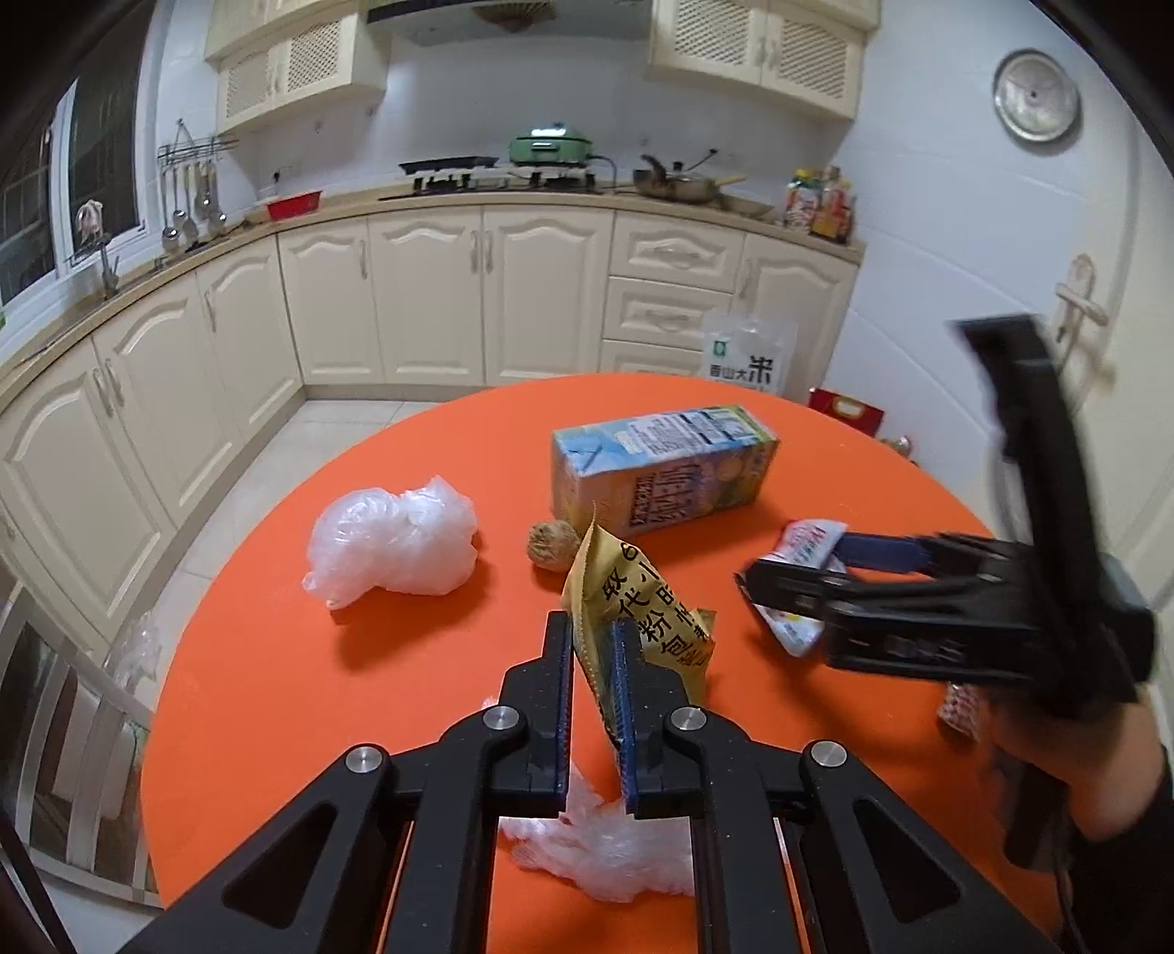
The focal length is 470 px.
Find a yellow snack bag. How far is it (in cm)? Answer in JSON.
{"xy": [637, 601], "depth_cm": 13.8}
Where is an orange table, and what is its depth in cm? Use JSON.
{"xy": [294, 675], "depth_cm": 17.5}
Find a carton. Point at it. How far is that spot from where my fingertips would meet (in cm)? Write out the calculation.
Where the fingertips would meet: at (591, 626), depth ≈ 13.1 cm
Carton: at (660, 470), depth ≈ 23.4 cm
Forward = object depth − fingertip depth = 23.4 − 13.1 = 10.3 cm
Right of the fingertips ≈ 3.5 cm
Down from the fingertips ≈ -5.2 cm
Straight-line distance = √(forward² + right² + down²) = √(10.3² + 3.5² + (-5.2)²) = 12.1 cm
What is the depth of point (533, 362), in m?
1.68
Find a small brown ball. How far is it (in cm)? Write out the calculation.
Location: (549, 545)
Edges: (545, 569), (559, 520)
Size in the image = √((559 − 545)² + (569 − 520)²) = 51 px
True size ≈ 2.5 cm
Depth = focal length × true size / size in the image = 470 × 2.5 / 51 = 23.0 cm
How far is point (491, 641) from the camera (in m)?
0.20
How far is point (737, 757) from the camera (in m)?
0.07
